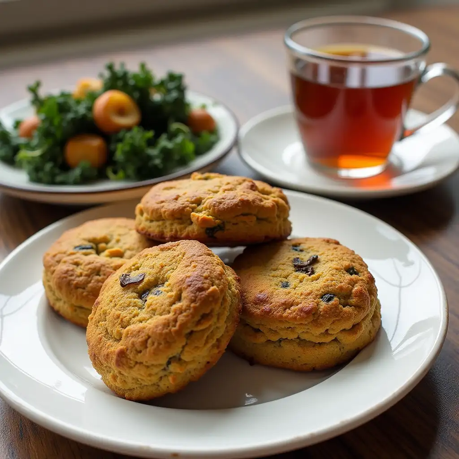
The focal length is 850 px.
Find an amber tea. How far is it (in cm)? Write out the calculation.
Location: (351, 109)
Edges: (319, 165), (386, 49)
Size in pixels = sqrt((386 - 319)**2 + (165 - 49)**2) = 134 px
Real size ~ 8.1 cm
Depth = focal length * real size / size in pixels = 850 * 8.1 / 134 = 51.4 cm
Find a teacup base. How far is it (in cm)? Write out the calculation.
Location: (349, 171)
Edges: (309, 164), (382, 171)
Size in pixels = sqrt((382 - 309)**2 + (171 - 164)**2) = 73 px
Real size ~ 4.5 cm
Depth = focal length * real size / size in pixels = 850 * 4.5 / 73 = 52.4 cm
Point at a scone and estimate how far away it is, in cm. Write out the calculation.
Location: (163, 320)
Edges: (106, 383), (218, 258)
Size in pixels = sqrt((218 - 106)**2 + (383 - 258)**2) = 168 px
Real size ~ 7.3 cm
Depth = focal length * real size / size in pixels = 850 * 7.3 / 168 = 36.9 cm
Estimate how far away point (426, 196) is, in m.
0.51
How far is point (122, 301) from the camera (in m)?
0.38
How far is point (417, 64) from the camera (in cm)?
50.4
